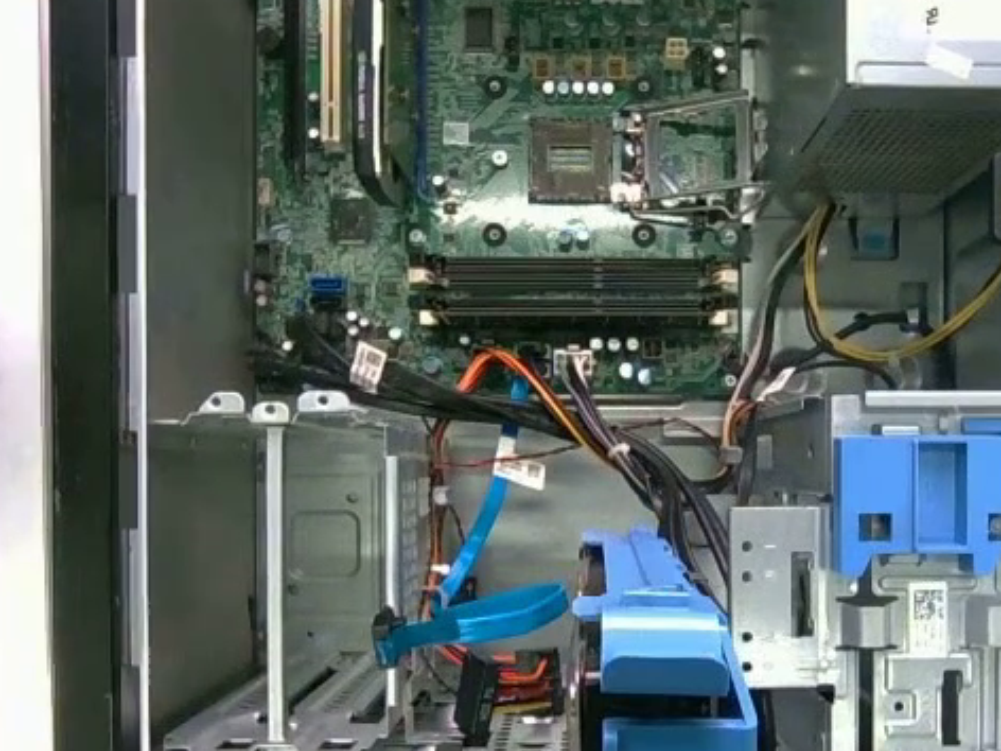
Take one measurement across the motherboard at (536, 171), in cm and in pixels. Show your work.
True size ≈ 24.4 cm
Opposite edges: (257, 166), (751, 175)
Size in the image = sqrt((751 - 257)^2 + (175 - 166)^2) = 494 px
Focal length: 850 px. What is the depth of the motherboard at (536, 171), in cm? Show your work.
Depth = focal length * true size / size in the image = 850 * 24.4 / 494 = 42.0 cm
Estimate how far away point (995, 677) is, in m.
0.28
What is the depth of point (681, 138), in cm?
42.1
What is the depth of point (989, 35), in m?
0.28
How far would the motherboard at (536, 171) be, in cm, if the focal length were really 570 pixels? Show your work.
Depth = focal length * true size / size in the image = 570 * 24.4 / 494 = 28.2 cm
